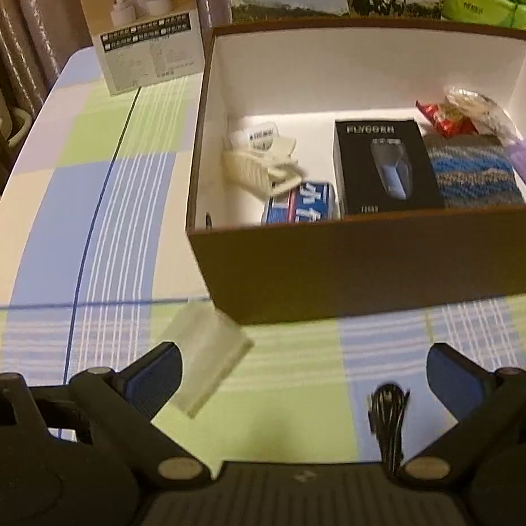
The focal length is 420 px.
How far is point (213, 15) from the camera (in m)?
1.28
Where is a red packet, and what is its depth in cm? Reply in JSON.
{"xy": [447, 115], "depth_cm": 40.3}
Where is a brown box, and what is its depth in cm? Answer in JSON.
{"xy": [419, 260], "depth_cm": 25.7}
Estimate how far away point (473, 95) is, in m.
0.41
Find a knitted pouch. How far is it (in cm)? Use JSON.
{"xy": [475, 175], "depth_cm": 37.1}
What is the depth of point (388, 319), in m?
0.32
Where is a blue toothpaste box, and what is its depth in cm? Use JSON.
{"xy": [300, 209], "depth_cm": 33.4}
